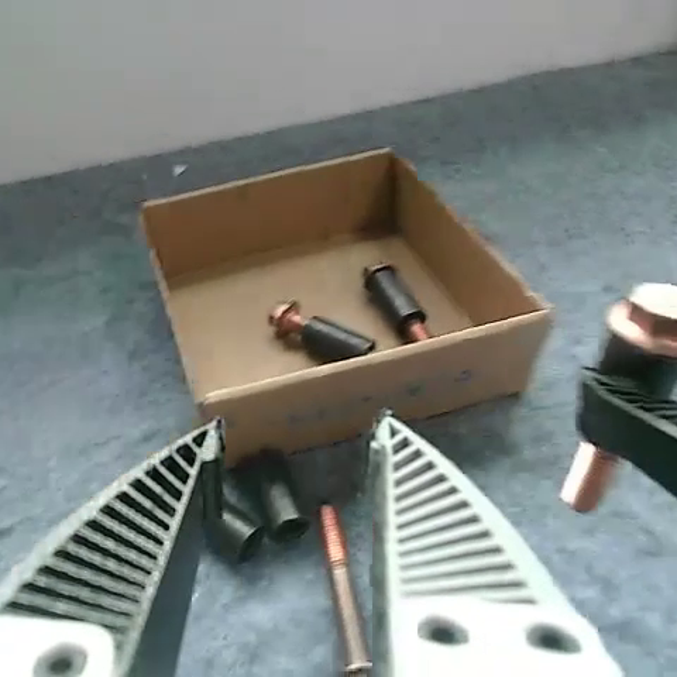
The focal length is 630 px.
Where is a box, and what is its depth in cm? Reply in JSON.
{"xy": [373, 388], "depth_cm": 26.4}
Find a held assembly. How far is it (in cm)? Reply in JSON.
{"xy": [648, 340], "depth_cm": 14.1}
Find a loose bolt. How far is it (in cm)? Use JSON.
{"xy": [343, 594], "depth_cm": 23.2}
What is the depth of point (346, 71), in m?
0.483
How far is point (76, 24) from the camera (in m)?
0.414
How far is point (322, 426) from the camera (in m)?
0.274
